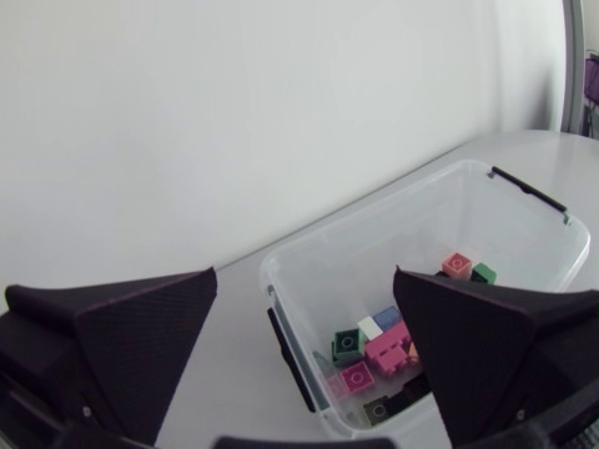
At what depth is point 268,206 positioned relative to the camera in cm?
52.5

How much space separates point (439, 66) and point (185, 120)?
1.833 feet

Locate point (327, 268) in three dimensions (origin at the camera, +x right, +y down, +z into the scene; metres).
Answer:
(0.028, 0.045, 0.282)

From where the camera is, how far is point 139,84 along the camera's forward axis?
32.5cm

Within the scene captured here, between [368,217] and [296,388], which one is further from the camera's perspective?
[296,388]

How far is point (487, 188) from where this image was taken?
11.07 inches

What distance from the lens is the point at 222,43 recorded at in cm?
34.6

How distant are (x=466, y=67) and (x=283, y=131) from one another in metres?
0.527

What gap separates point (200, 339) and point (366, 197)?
1.407ft

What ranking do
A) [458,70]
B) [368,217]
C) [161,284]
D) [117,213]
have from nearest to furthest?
[161,284], [368,217], [117,213], [458,70]

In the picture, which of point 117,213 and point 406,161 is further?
point 406,161

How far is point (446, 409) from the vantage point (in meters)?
0.070

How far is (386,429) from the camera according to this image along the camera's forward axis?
12.4cm

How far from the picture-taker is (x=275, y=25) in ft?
1.183

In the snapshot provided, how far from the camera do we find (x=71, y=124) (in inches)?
11.90

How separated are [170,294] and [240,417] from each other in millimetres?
320

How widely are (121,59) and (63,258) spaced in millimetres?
366

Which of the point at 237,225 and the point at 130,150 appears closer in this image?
the point at 130,150

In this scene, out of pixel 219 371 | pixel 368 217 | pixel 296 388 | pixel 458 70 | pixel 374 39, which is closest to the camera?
pixel 368 217

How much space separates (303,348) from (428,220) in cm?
21.0

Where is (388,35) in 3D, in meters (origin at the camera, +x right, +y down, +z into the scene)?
(0.173, -0.363, 0.439)

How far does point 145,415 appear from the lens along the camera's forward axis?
61 millimetres

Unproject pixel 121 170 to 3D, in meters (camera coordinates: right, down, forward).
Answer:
(-0.280, -0.080, 0.376)
